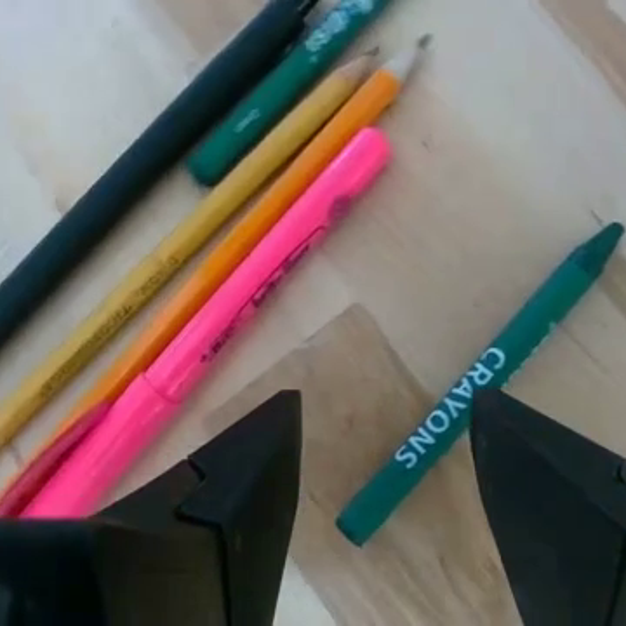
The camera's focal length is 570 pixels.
Q: Follow the gripper's pointing line: does it get within 20 millimeters of the pink highlighter at pixel 247,298? True or false?
A: false
Q: The green crayon at pixel 452,406: left or right of the hand?
A: right
Q: Sideways distance, fingertips to the black pen at pixel 98,213 (millimetres)?
A: 69 millimeters left
Q: my fingertips and the orange pencil at pixel 282,192: how far apart (millimetres)?
A: 57 millimeters
